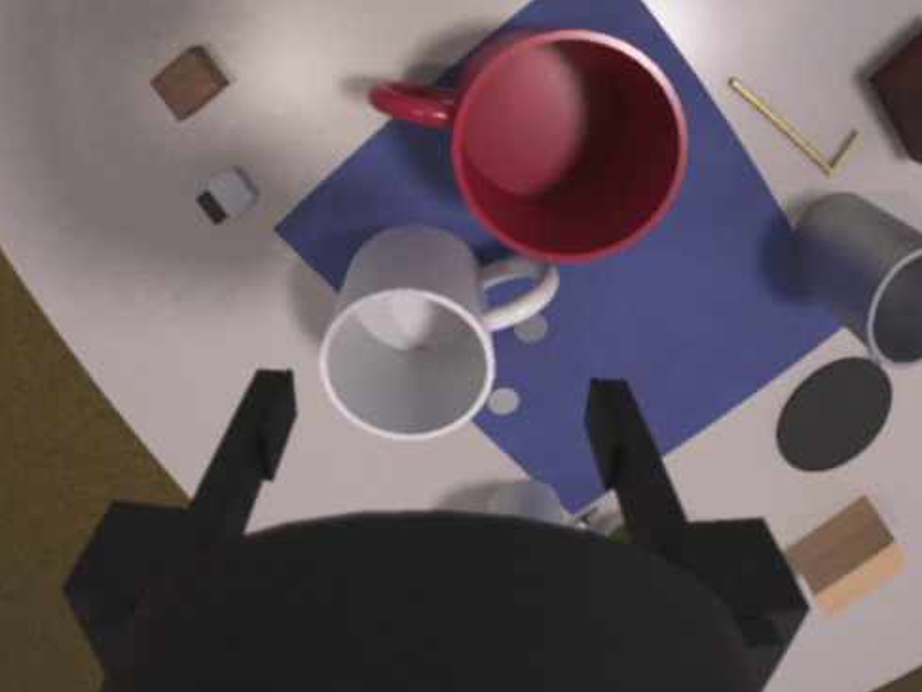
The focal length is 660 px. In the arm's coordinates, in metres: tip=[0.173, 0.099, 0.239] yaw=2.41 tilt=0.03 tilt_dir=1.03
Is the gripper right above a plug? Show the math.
Plug: at (226, 196)
Where the gripper would land: (445, 186)
Offset right in the image: about -0.112 m
Offset up in the image: about -0.002 m
Image right, in the arm's axes = (cos(yaw), sin(yaw)) = (cos(2.41), sin(2.41)) = (-0.744, 0.668)
Image up, in the arm's axes = (-sin(yaw), cos(yaw)) = (-0.668, -0.744)
Move = offset right * image right + offset up * image up = -0.112 * (-0.744, 0.668) + (-0.002) * (-0.668, -0.744) = (0.085, -0.073) m
Target = tip + move = (0.173, 0.099) + (0.085, -0.073) = (0.258, 0.026) m
Distance to move = sqrt(0.085^2 + (-0.073)^2) = 0.112 m
Lined up (within 0.02 m)? 0.112 >= 0.02, so no
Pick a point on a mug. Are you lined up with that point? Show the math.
Mug: at (556, 139)
Where the gripper would land: (445, 186)
Offset right in the image: about 0.055 m
Offset up in the image: about 0.028 m
Image right, in the arm's axes = (cos(yaw), sin(yaw)) = (cos(2.41), sin(2.41)) = (-0.744, 0.668)
Image up, in the arm's axes = (-sin(yaw), cos(yaw)) = (-0.668, -0.744)
Move = offset right * image right + offset up * image up = 0.055 * (-0.744, 0.668) + 0.028 * (-0.668, -0.744) = (-0.060, 0.016) m
Target = tip + move = (0.173, 0.099) + (-0.060, 0.016) = (0.113, 0.115) m
Distance to move = sqrt((-0.060)^2 + 0.016^2) = 0.062 m
Lined up (within 0.02 m)? 0.062 >= 0.02, so no
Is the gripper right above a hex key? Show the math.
Hex key: at (792, 133)
Where the gripper would land: (445, 186)
Offset right in the image: about 0.183 m
Offset up in the image: about 0.043 m
Image right, in the arm's axes = (cos(yaw), sin(yaw)) = (cos(2.41), sin(2.41)) = (-0.744, 0.668)
Image up, in the arm's axes = (-sin(yaw), cos(yaw)) = (-0.668, -0.744)
Move = offset right * image right + offset up * image up = 0.183 * (-0.744, 0.668) + 0.043 * (-0.668, -0.744) = (-0.165, 0.090) m
Target = tip + move = (0.173, 0.099) + (-0.165, 0.090) = (0.008, 0.189) m
Distance to move = sqrt((-0.165)^2 + 0.090^2) = 0.188 m
Lined up (within 0.02 m)? 0.188 >= 0.02, so no
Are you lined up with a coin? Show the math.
Coin: at (532, 328)
Where the gripper would land: (445, 186)
Offset right in the image: about 0.050 m
Offset up in the image: about -0.078 m
Image right, in the arm's axes = (cos(yaw), sin(yaw)) = (cos(2.41), sin(2.41)) = (-0.744, 0.668)
Image up, in the arm's axes = (-sin(yaw), cos(yaw)) = (-0.668, -0.744)
Move = offset right * image right + offset up * image up = 0.050 * (-0.744, 0.668) + (-0.078) * (-0.668, -0.744) = (0.015, 0.091) m
Target = tip + move = (0.173, 0.099) + (0.015, 0.091) = (0.188, 0.190) m
Distance to move = sqrt(0.015^2 + 0.091^2) = 0.092 m
Lined up (within 0.02 m)? 0.092 >= 0.02, so no
